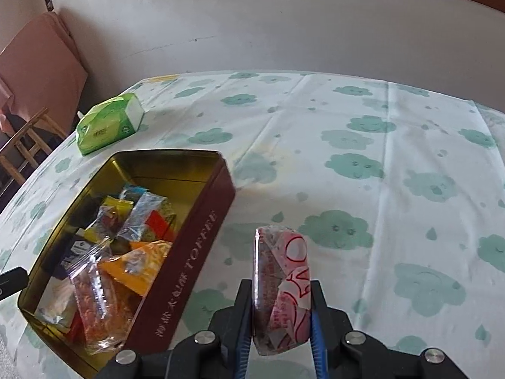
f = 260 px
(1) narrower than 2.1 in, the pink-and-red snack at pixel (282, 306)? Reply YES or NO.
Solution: YES
